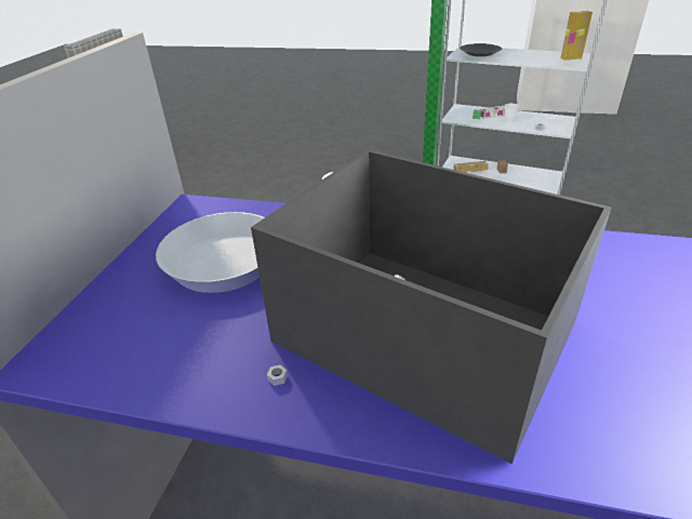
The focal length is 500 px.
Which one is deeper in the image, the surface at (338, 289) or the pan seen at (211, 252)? pan seen at (211, 252)
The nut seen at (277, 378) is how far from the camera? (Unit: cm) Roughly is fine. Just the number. 73
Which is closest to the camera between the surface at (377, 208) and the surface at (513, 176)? surface at (377, 208)
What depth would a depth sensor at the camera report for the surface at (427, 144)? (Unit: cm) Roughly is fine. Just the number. 241
